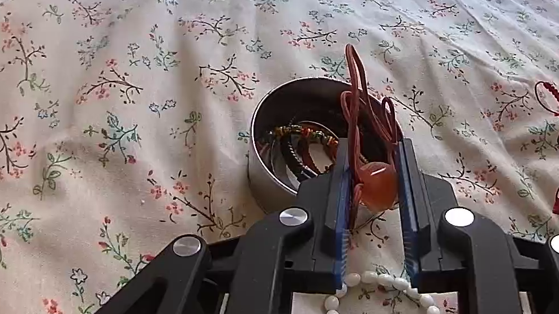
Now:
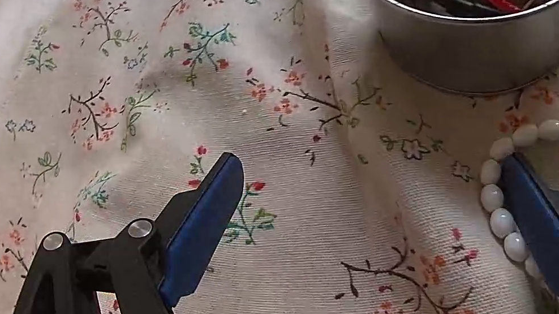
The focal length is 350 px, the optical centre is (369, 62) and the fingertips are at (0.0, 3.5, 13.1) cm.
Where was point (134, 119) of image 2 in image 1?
[55, 175]
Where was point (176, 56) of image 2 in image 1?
[94, 137]
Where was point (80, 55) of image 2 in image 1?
out of view
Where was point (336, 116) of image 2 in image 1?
[209, 224]
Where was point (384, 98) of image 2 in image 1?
[247, 224]
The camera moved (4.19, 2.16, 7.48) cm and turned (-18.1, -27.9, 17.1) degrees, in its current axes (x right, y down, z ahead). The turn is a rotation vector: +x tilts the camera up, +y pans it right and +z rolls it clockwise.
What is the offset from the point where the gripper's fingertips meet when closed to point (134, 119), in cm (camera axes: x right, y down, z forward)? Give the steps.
Same point in image 1: (55, 175)
Lens distortion: too large to triangulate
Depth: about 15.1 cm
Right of the camera: about -12.2 cm
Down from the camera: about 3.0 cm
From the fingertips = (right, down, depth) - fingertips = (-12.2, 3.0, 15.1) - (0.0, 3.5, 13.1) = (-12.2, -0.5, 2.0) cm
Would the fingertips close on that exact spot? no
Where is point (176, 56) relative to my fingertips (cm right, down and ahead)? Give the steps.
Same point in image 1: (94, 137)
Lens distortion: too large to triangulate
Depth: about 17.4 cm
Right of the camera: about -10.8 cm
Down from the camera: about -0.3 cm
From the fingertips = (right, down, depth) - fingertips = (-10.8, -0.3, 17.4) - (0.0, 3.5, 13.1) = (-10.8, -3.8, 4.3) cm
Would the fingertips close on that exact spot? no
